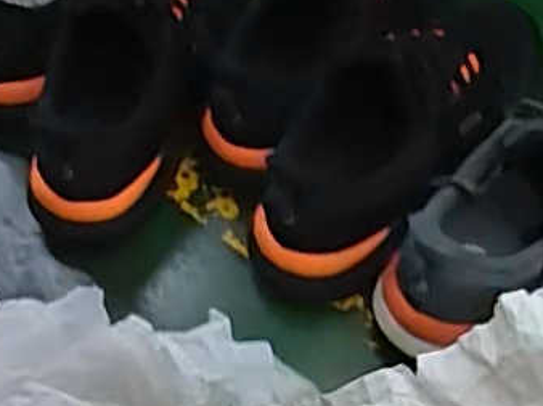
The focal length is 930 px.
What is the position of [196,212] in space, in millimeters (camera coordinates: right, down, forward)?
(-58, 7, 721)

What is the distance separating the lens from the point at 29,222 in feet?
2.361

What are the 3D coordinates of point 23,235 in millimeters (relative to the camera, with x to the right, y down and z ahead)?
(-192, 25, 714)

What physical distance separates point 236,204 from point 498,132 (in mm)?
215

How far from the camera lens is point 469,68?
0.686 metres

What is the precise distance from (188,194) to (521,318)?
0.510m

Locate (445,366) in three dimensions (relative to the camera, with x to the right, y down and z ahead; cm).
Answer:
(4.8, 4.5, 26.0)

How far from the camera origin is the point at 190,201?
2.380 ft

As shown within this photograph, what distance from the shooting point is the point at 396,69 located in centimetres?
62.4

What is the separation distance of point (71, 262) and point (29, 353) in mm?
200

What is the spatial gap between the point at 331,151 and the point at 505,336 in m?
0.380

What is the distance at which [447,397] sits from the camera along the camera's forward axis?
0.251 metres

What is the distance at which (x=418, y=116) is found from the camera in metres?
0.628

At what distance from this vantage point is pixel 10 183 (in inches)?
29.29

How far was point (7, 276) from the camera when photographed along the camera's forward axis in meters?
0.701

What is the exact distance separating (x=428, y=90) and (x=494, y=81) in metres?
0.093

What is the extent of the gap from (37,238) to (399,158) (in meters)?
0.289

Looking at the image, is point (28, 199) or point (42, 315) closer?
point (42, 315)

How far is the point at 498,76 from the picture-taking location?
70.7 centimetres

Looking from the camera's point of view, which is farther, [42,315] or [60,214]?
[60,214]
